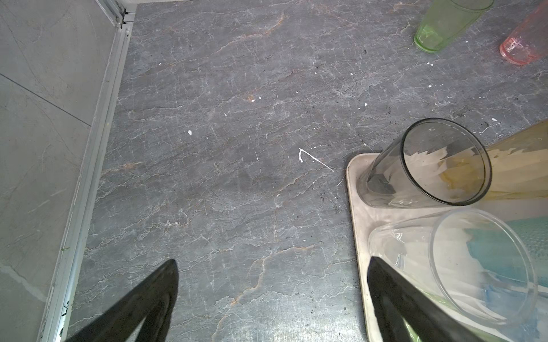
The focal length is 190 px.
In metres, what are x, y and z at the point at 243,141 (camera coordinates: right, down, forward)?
(-0.054, -0.035, 0.345)

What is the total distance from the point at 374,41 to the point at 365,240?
0.38 m

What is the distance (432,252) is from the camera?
159 millimetres

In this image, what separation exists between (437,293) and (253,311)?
0.717 feet

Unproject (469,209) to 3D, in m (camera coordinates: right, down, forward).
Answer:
(0.174, 0.040, 0.170)

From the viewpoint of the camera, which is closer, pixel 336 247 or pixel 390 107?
pixel 336 247

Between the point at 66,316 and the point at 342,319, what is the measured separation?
386 mm

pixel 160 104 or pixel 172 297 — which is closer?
pixel 172 297

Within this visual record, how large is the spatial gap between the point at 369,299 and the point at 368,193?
13.7 cm

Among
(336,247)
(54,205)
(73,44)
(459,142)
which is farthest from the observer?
(73,44)

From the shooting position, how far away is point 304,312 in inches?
10.52

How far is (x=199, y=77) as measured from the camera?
38.7 centimetres

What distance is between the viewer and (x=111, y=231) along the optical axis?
0.991ft

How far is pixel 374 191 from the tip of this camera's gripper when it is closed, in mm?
213

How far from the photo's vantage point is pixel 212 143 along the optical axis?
0.34 metres

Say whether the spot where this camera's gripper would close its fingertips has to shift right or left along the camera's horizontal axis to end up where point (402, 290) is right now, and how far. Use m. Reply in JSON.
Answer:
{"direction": "right", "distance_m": 0.048}

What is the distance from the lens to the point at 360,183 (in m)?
0.30

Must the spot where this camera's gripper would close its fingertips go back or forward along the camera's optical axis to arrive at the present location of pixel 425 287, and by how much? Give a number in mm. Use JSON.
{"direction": "forward", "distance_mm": 77}

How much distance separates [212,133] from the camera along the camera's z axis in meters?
0.35

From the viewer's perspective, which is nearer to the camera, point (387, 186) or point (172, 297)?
point (172, 297)

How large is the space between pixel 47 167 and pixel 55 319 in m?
0.22

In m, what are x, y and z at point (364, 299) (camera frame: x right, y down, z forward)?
(0.127, 0.180, 0.268)

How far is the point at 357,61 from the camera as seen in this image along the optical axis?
0.40 meters

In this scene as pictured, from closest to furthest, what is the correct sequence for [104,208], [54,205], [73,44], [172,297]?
[172,297]
[104,208]
[54,205]
[73,44]

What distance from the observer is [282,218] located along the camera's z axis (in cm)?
30.5

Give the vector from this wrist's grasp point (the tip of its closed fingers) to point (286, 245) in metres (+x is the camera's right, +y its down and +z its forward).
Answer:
(0.019, 0.068, 0.199)

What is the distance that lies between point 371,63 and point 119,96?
509mm
